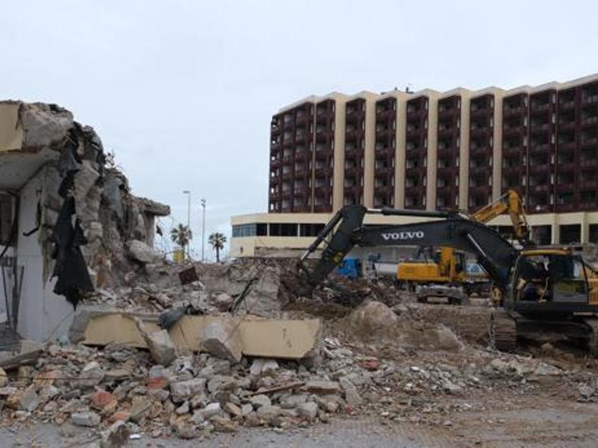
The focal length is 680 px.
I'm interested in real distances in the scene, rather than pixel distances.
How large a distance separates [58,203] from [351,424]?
25.7 ft

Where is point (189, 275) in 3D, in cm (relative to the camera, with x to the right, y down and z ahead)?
(-248, 116, 1539)

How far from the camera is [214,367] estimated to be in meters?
9.21

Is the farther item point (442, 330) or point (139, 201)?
point (139, 201)

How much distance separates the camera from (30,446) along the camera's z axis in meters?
7.13

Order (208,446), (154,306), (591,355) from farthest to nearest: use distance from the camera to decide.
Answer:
(591,355)
(154,306)
(208,446)

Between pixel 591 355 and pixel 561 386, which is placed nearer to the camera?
pixel 561 386

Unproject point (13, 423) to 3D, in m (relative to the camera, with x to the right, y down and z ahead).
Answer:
(-3.27, 2.29, 7.77)

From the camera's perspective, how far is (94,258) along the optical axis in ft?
42.4

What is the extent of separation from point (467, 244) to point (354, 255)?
4855 centimetres

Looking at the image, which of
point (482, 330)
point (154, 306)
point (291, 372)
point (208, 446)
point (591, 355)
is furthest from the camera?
point (482, 330)

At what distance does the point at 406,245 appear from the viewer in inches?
717

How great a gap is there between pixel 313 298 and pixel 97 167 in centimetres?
870

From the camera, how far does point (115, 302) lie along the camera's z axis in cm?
1218

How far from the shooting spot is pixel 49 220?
44.2 feet

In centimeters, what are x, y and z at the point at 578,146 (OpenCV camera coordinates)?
(3261, -903, 7930)

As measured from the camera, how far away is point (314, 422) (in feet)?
26.7

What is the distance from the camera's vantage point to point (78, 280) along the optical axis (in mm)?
11971

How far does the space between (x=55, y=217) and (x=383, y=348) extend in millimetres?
6855

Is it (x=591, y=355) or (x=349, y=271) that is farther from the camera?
(x=349, y=271)

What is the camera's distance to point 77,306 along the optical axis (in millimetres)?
11963

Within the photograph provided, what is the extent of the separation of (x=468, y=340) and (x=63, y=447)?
1159cm

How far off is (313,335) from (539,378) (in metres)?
3.96
